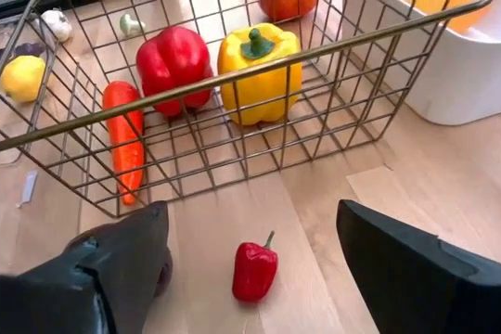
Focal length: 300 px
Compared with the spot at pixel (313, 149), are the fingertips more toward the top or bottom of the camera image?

bottom

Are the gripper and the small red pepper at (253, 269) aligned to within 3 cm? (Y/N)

N

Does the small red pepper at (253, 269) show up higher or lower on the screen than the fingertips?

lower

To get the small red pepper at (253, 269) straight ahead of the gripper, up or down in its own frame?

down

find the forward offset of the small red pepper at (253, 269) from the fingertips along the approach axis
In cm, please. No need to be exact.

5 cm

